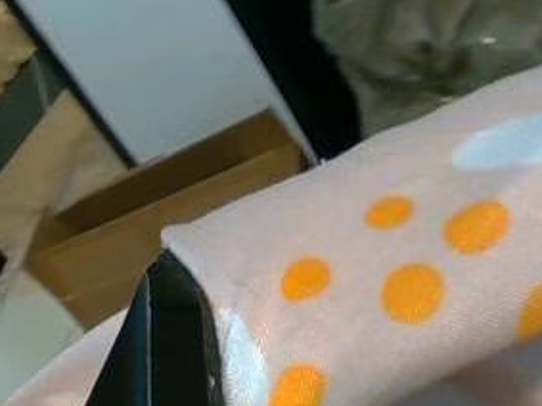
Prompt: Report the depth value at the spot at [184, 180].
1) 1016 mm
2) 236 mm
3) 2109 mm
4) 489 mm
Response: 1

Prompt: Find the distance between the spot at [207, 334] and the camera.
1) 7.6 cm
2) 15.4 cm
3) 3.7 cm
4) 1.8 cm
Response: 1

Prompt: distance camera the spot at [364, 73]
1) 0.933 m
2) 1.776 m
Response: 1

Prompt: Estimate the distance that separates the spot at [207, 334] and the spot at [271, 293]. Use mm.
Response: 7 mm.

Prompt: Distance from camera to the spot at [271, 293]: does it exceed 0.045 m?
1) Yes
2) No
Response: 1

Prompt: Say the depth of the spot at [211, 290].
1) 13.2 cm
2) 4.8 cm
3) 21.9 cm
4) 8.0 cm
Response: 4

